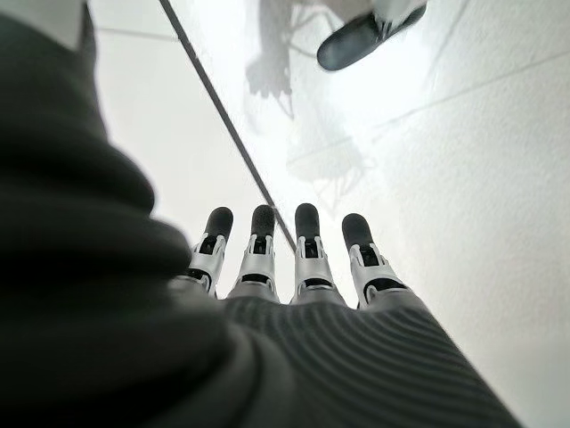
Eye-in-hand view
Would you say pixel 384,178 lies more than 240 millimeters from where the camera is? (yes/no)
yes
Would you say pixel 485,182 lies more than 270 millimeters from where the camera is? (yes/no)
yes
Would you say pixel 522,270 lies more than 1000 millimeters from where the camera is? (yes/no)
no
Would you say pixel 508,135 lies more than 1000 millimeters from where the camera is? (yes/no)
no
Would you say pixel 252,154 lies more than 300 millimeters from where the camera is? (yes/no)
yes
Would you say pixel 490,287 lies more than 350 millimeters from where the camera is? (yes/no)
yes
